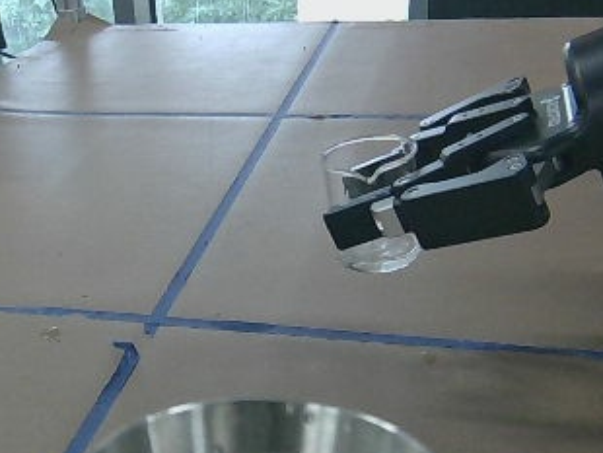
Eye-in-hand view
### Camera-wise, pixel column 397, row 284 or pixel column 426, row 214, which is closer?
pixel column 426, row 214

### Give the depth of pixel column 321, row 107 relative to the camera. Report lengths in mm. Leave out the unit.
934

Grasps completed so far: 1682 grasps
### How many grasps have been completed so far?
So far, 1682 grasps have been completed.

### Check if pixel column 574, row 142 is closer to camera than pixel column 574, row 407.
yes

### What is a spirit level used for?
A spirit level is used to check whether a surface is perfectly horizontal or vertical.

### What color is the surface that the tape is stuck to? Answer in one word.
Brown

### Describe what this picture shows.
A black robotic gripper holds a clear cup above a brown surface marked with lines of blue tape, with the rim of a shiny metal object at the bottom of the view.

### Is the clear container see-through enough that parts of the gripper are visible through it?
Yes, parts of the gripper can be seen through the clear container.

